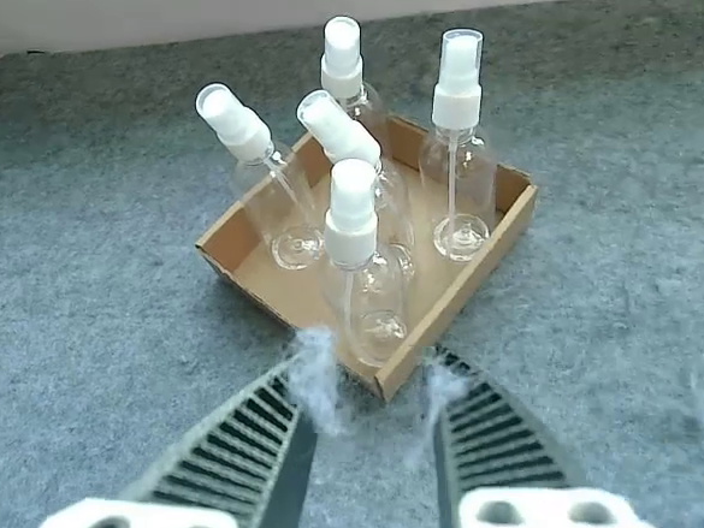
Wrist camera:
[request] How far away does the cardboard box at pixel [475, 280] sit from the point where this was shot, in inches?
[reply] 12.6
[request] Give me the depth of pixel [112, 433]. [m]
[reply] 0.334
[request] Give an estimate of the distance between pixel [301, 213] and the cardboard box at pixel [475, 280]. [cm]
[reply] 11.6
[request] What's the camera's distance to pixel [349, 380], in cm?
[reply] 32.2
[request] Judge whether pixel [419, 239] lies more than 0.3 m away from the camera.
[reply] yes
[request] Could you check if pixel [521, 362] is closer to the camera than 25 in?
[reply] yes
